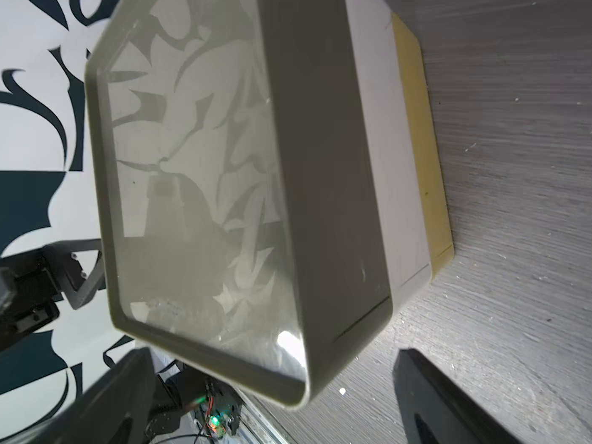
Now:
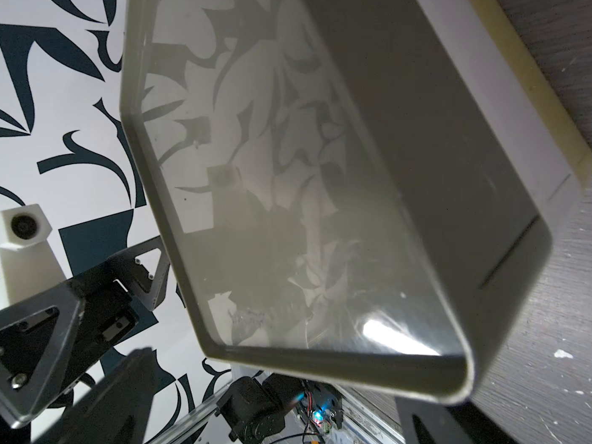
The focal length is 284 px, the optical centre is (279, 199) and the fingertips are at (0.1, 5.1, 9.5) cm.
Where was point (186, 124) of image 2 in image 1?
[141, 97]
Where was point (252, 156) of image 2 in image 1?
[203, 146]
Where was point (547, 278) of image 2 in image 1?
[428, 313]
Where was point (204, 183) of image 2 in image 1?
[153, 161]
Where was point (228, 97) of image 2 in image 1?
[190, 84]
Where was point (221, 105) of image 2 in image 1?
[182, 89]
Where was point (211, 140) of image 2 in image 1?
[164, 120]
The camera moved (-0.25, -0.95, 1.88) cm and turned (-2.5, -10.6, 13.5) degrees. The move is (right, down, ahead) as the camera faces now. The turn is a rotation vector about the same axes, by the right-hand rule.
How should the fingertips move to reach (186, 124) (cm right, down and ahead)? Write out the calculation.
Match in image 1: (141, 97)
Lens distortion: small
Without the rotation = (141, 97) rotated by (2.5, 10.6, -13.5) degrees = (180, 118)
Parallax in x = 180 - 186 = -6 px, too small to triangulate
Depth by eye ≈ 15.5 cm
Right of the camera ≈ -5.1 cm
Down from the camera ≈ -3.8 cm
From the fingertips = (right, down, depth) - fingertips = (-5.1, -3.8, 15.5) - (0.1, 5.1, 9.5) = (-5.2, -8.9, 6.0) cm
Is that point where the fingertips would close? no
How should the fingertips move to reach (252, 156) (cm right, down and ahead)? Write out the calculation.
Match in image 1: (203, 146)
Lens distortion: small, but non-square pixels can throw off triangulation
Depth by eye ≈ 12.0 cm
Right of the camera = (x - centre x) * depth / focal length = (252 - 279) * 12.0 / 284 = -1.1 cm
Down from the camera = (y - centre y) * depth / focal length = (156 - 199) * 12.0 / 284 = -1.8 cm
From the fingertips = (right, down, depth) - fingertips = (-1.1, -1.8, 12.0) - (0.1, 5.1, 9.5) = (-1.2, -6.9, 2.5) cm
Is that point where the fingertips would close? no
